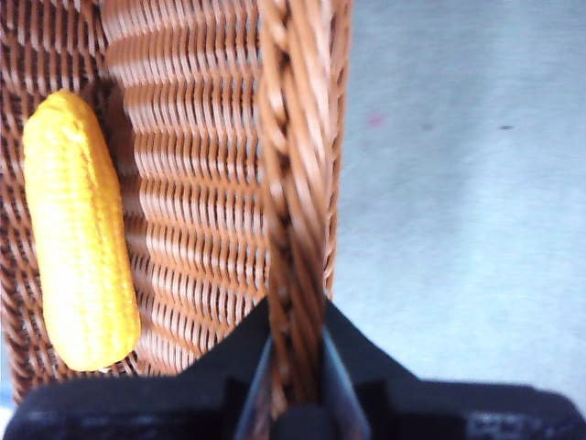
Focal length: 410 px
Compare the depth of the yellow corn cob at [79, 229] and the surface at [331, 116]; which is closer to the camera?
the surface at [331, 116]
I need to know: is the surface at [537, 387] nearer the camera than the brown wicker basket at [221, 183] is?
no
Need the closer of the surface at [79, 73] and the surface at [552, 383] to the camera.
the surface at [79, 73]
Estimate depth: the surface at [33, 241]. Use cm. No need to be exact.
about 22 centimetres
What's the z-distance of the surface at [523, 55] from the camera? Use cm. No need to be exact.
about 29 centimetres
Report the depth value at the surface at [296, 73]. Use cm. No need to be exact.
about 9 centimetres
